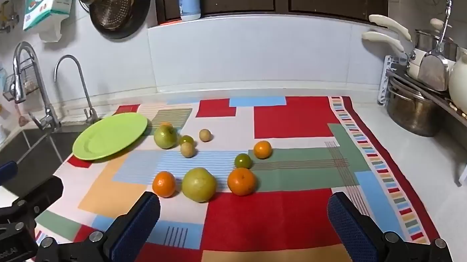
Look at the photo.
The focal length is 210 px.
Input: For the orange @ [241, 180] to have a smaller x coordinate than the large green fruit @ [166, 136], which way must the x-axis increase across the image: left or right?
Output: left
Input: Which sits closer to the frame's right border: the large green fruit @ [166, 136] or the orange @ [241, 180]?
Output: the orange
